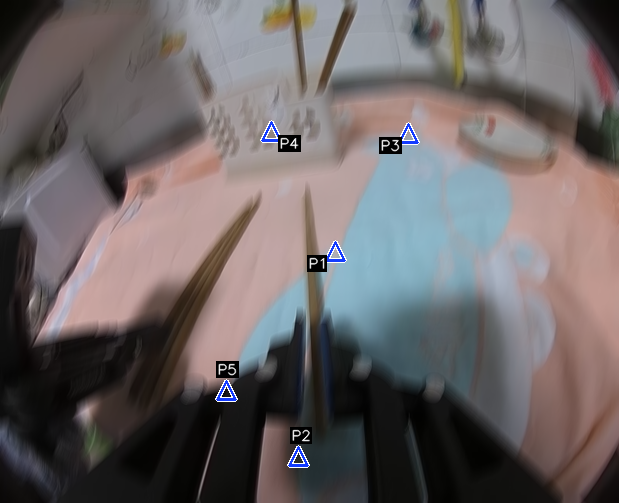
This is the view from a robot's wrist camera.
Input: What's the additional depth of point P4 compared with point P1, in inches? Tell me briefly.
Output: 3.8 inches more distance.
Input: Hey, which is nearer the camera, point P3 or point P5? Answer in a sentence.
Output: That's point P5.
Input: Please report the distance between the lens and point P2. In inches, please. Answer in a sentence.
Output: It's about 3.6 inches away.
